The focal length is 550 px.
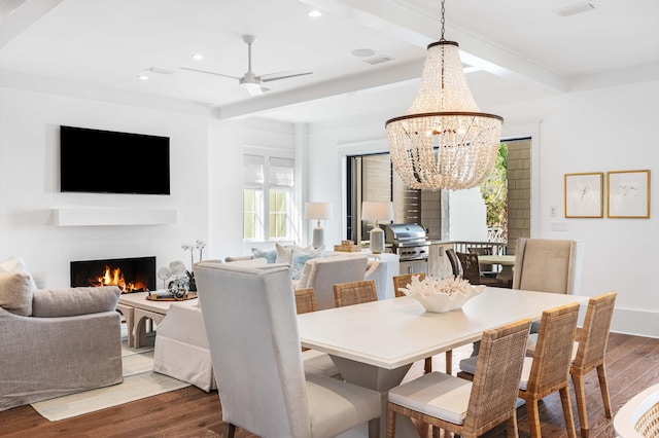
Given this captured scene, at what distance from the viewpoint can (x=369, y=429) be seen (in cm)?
254

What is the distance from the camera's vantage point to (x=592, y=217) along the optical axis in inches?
232

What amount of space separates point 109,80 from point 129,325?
2.86m

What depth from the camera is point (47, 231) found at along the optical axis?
614 centimetres

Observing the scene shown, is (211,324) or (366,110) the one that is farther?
(366,110)

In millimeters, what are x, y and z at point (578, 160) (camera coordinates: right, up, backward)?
(2724, 637, -5988)

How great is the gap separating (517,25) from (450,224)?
5.61m

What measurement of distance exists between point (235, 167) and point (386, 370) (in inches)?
231

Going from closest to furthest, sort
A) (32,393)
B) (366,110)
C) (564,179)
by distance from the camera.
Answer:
(32,393), (564,179), (366,110)

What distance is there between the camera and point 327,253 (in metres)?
6.42

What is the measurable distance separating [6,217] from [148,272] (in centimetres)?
175

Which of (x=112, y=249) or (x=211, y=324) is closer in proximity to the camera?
(x=211, y=324)

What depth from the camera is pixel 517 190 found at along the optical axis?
912 centimetres

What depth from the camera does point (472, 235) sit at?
31.8 ft

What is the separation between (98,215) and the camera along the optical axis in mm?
6367

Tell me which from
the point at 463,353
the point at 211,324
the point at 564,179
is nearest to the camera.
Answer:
the point at 211,324

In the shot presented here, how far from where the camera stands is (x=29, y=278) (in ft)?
11.5

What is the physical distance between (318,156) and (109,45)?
14.3 ft

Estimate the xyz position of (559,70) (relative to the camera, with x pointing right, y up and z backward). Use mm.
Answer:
(2410, 1558, -5723)

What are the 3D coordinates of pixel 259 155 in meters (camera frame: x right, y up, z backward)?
(-1.08, 0.98, -8.47)

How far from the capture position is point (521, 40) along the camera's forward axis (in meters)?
4.73

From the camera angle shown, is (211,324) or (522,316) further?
(522,316)

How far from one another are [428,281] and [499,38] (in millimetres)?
2569
